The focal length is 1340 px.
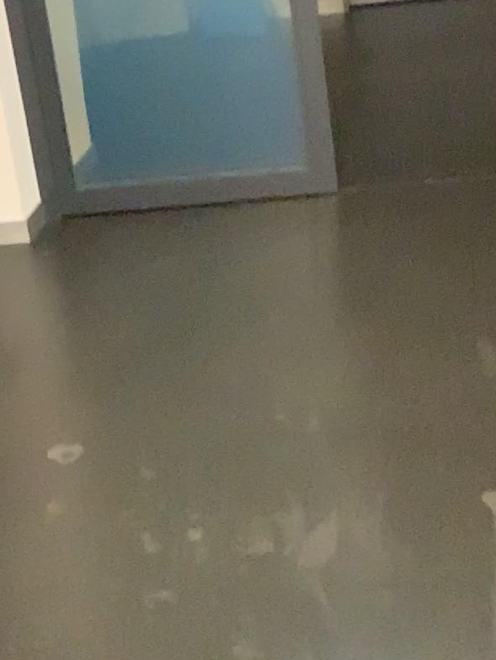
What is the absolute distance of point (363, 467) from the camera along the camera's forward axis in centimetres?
288

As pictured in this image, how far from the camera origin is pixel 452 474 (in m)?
2.81

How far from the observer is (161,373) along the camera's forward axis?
11.2 ft

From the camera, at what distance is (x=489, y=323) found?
344 centimetres

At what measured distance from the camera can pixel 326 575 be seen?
8.37 feet

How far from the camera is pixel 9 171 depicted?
4.43 m

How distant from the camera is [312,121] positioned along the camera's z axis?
4.45m

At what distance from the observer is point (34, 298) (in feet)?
13.0

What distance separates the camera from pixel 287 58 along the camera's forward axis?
4.34 metres
